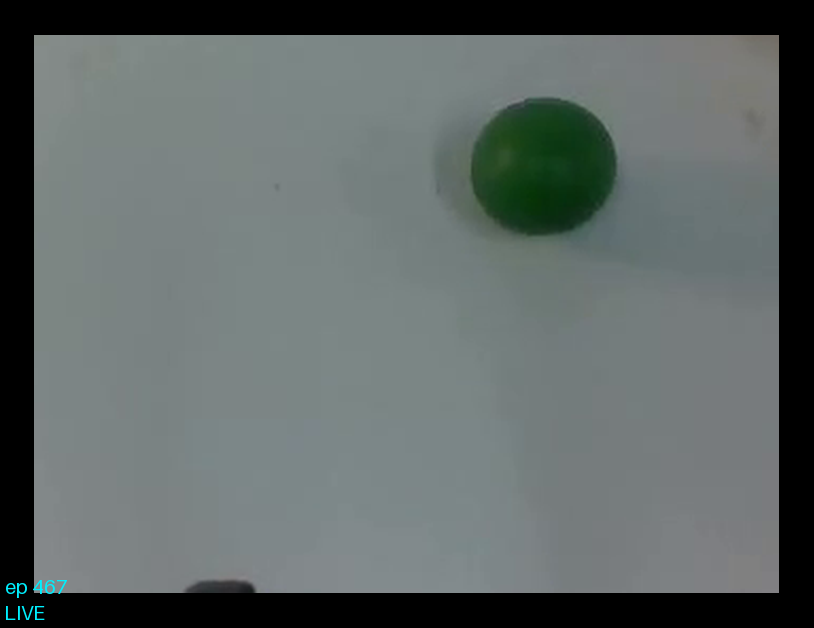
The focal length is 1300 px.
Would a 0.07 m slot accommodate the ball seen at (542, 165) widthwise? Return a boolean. true
